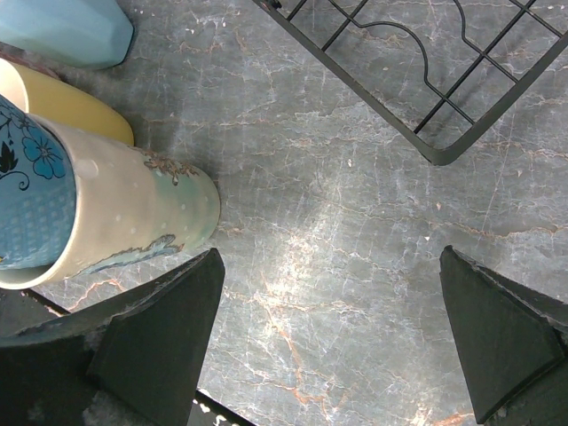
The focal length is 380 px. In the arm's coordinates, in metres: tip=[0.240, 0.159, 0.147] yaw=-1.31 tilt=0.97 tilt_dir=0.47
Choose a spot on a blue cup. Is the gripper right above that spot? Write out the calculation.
Blue cup: at (16, 169)
Spot straight below the gripper: (385, 245)
Offset right in the image: about -0.122 m
Offset up in the image: about 0.036 m
Image right, in the arm's axes = (cos(yaw), sin(yaw)) = (cos(-1.31), sin(-1.31)) = (0.258, -0.966)
Image up, in the arm's axes = (-sin(yaw), cos(yaw)) = (0.966, 0.258)
Move = offset right * image right + offset up * image up = -0.122 * (0.258, -0.966) + 0.036 * (0.966, 0.258) = (0.003, 0.127) m
Target = tip + move = (0.240, 0.159) + (0.003, 0.127) = (0.243, 0.286) m
Length of the move = sqrt(0.003^2 + 0.127^2) = 0.127 m
Lined up (within 0.02 m)? 0.127 >= 0.02, so no
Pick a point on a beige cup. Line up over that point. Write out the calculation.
Beige cup: at (146, 206)
Spot straight below the gripper: (385, 245)
Offset right in the image: about -0.134 m
Offset up in the image: about 0.026 m
Image right, in the arm's axes = (cos(yaw), sin(yaw)) = (cos(-1.31), sin(-1.31)) = (0.258, -0.966)
Image up, in the arm's axes = (-sin(yaw), cos(yaw)) = (0.966, 0.258)
Move = offset right * image right + offset up * image up = -0.134 * (0.258, -0.966) + 0.026 * (0.966, 0.258) = (-0.009, 0.136) m
Target = tip + move = (0.240, 0.159) + (-0.009, 0.136) = (0.231, 0.295) m
Length of the move = sqrt((-0.009)^2 + 0.136^2) = 0.136 m
Lined up before moving (within 0.02 m)? 0.136 >= 0.02, so no
